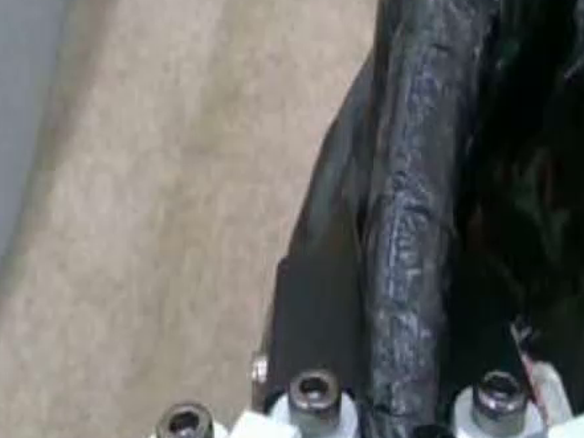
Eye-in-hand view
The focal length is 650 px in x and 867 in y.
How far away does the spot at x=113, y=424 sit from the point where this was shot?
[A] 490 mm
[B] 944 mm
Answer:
A
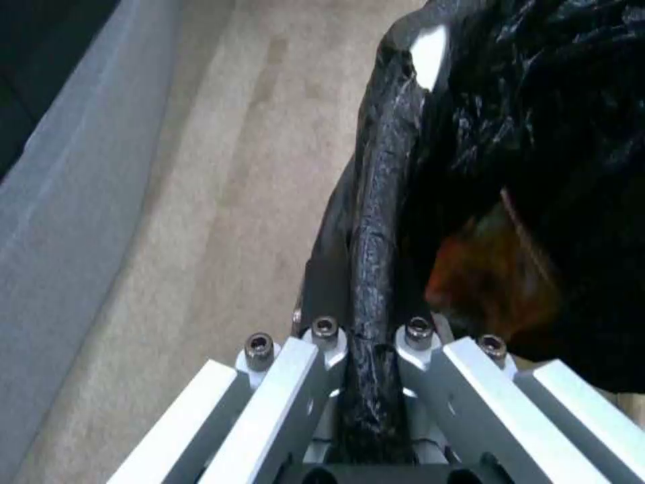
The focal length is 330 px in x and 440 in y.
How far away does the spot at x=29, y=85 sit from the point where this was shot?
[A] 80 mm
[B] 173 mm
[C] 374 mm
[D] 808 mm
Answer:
C
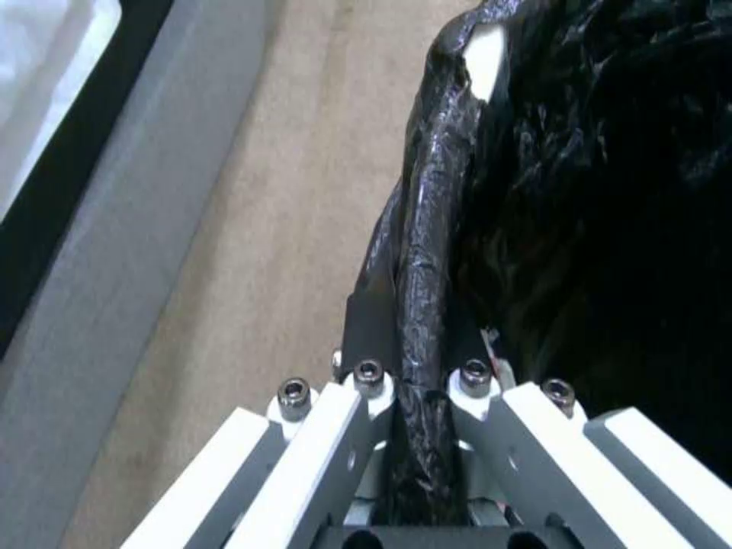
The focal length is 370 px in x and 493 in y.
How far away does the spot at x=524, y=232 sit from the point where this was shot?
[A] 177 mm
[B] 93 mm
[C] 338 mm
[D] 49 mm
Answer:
A
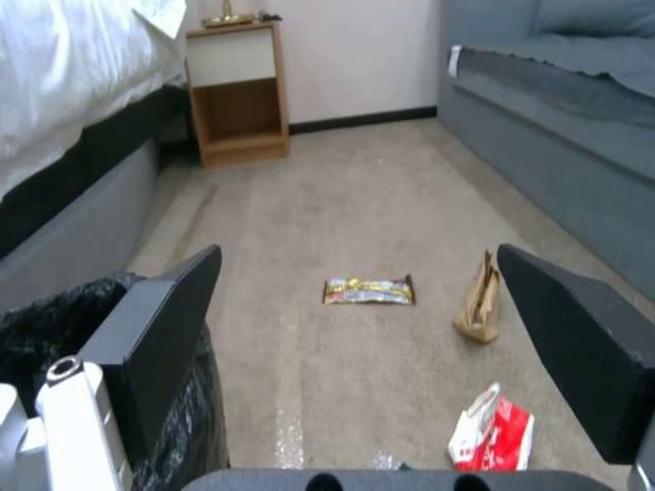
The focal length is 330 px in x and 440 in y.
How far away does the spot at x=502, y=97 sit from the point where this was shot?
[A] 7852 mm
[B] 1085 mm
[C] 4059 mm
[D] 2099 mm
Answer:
B
